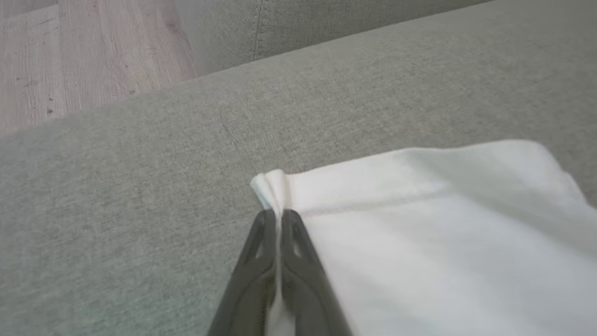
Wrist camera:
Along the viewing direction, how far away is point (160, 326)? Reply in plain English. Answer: The camera is 8.6cm from point (160, 326).
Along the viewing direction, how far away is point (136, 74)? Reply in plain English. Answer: The camera is 61.6cm from point (136, 74).
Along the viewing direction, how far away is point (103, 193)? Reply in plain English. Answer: The camera is 11.4cm from point (103, 193).
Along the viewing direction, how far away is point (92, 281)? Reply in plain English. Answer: The camera is 9.3cm from point (92, 281).
